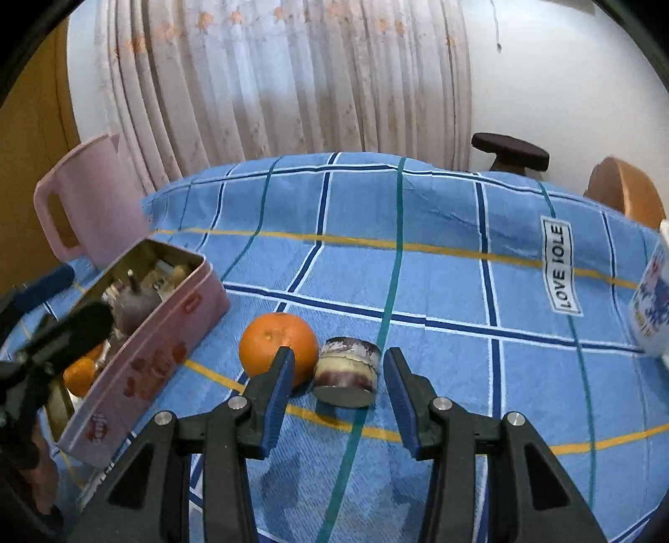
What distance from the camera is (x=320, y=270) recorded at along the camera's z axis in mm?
216

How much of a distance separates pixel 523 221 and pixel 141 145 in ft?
3.495

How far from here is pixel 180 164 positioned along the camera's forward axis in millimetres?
782

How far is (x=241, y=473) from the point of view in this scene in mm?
49

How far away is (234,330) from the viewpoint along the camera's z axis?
7.16 inches

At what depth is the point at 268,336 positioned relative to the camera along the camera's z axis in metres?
0.133

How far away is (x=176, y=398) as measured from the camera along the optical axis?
0.141 metres

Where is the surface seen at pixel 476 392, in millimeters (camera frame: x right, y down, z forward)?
(80, 60, 122)

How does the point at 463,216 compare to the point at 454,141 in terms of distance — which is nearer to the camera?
the point at 463,216

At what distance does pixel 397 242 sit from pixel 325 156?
0.438 feet

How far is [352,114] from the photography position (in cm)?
105.1

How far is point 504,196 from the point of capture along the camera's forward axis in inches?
7.32

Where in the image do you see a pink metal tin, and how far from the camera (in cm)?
(167, 347), 14.9 cm

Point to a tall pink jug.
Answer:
(88, 209)

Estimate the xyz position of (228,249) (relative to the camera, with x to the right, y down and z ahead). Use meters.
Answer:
(-0.119, -0.042, 0.262)

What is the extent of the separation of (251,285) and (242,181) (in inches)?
6.28

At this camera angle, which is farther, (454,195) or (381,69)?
(381,69)

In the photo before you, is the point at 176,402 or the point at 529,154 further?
the point at 529,154

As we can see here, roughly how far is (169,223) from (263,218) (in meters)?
0.203
